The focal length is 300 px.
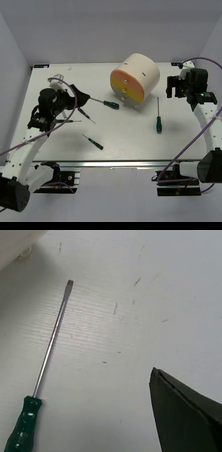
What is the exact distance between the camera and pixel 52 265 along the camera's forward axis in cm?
36.6

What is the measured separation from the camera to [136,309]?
1.230 ft

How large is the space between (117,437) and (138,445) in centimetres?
2.8

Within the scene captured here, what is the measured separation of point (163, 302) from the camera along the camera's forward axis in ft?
1.248

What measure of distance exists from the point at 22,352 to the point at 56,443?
11.9cm

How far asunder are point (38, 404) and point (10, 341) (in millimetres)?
85

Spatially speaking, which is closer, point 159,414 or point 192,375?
point 159,414

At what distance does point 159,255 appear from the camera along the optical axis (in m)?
0.384

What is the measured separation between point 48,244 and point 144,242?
123mm

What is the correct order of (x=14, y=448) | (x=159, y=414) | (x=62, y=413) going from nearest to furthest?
1. (x=159, y=414)
2. (x=14, y=448)
3. (x=62, y=413)

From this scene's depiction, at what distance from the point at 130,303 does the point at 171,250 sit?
87mm

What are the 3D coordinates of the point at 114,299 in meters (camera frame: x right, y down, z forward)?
(0.004, -0.052, 0.372)

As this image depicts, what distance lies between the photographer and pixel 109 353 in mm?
366

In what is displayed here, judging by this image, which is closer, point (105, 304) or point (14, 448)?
point (14, 448)

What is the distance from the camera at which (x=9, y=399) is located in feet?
1.136

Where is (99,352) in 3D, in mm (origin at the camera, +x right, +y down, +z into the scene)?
(-15, 14, 365)

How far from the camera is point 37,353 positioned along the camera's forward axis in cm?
35.5

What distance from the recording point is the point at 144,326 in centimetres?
37.5

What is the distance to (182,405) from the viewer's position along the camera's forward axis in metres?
0.106

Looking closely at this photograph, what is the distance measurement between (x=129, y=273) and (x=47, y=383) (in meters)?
0.173

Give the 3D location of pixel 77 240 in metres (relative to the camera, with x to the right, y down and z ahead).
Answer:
(-0.042, -0.128, 0.372)

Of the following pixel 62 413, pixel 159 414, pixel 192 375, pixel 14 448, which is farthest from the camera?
pixel 192 375

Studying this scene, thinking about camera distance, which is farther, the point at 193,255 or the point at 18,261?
the point at 193,255
